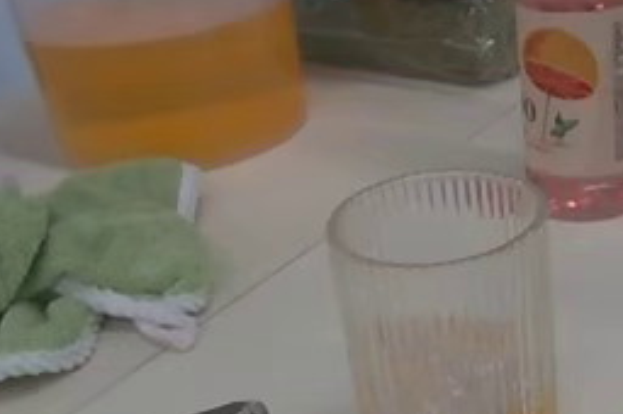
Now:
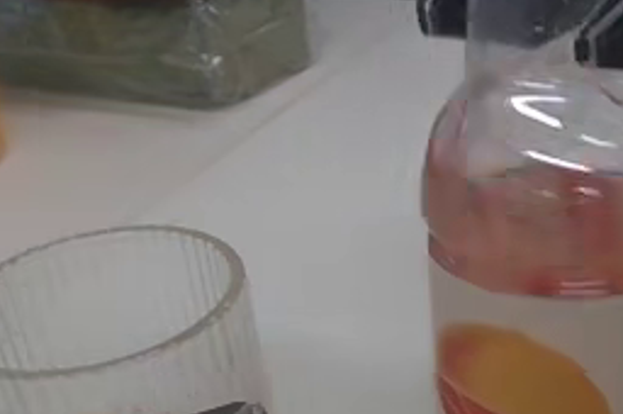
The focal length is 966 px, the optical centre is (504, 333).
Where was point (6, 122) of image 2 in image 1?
[309, 92]
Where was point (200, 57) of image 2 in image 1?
[475, 40]
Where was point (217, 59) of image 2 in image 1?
[490, 42]
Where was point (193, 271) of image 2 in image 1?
[499, 204]
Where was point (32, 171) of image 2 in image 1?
[331, 133]
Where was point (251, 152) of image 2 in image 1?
[514, 124]
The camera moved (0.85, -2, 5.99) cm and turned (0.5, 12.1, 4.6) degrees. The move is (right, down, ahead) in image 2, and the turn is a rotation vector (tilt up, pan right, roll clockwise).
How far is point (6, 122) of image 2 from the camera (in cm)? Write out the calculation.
Match in image 1: (309, 92)
Lens distortion: too large to triangulate
Depth by eye ≈ 57.1 cm
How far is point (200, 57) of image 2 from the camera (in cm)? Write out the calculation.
Match in image 1: (475, 40)
Lens distortion: small
Corrected for the turn = (475, 40) rotated by (-0.5, -12.1, -4.6) degrees = (243, 52)
Parallax in x = 243 - 200 = 43 px
Pixels from centre = 243 - 504 = -261 px
Depth = (focal length × move right - pixels from centre × move ahead) / parallax = (966 × 0.85 - (-261) × 5.99) / 43 = (821.1 - (-1563.39)) / 43 = 2384.49 / 43 = 55.5 cm
